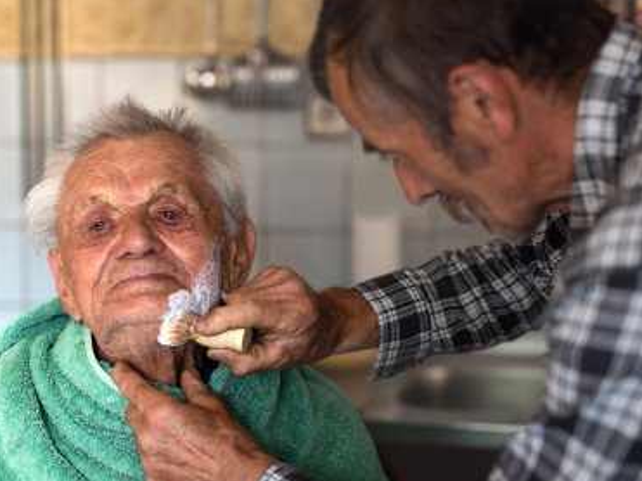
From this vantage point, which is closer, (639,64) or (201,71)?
(639,64)

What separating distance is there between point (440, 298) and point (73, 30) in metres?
1.75

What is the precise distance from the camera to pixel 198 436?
100 cm

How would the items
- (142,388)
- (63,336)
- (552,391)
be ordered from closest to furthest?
1. (552,391)
2. (142,388)
3. (63,336)

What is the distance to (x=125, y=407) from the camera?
1.22 metres

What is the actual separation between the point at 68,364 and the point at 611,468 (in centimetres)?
80

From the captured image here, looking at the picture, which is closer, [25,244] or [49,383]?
[49,383]

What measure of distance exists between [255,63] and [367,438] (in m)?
1.37

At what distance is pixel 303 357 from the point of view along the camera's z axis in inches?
49.0

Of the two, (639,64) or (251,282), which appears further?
(251,282)

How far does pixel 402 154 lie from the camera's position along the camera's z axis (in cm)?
94

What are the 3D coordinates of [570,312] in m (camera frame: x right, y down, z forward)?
(0.22, 0.06, 0.79)

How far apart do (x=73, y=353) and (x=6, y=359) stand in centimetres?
12

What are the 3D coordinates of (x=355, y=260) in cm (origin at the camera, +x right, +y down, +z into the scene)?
(10, 6, 255)

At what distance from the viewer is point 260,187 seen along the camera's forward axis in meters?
2.65

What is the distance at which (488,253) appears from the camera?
143 cm

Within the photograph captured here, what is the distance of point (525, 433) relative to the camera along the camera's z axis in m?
0.82

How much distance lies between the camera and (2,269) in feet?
9.09

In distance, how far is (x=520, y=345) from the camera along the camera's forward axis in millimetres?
2617

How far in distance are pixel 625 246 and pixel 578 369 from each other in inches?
4.5

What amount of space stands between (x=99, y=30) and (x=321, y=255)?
964 millimetres

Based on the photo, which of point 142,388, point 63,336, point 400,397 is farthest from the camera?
point 400,397

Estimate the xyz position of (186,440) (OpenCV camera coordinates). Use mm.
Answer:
(-158, 234, 1008)
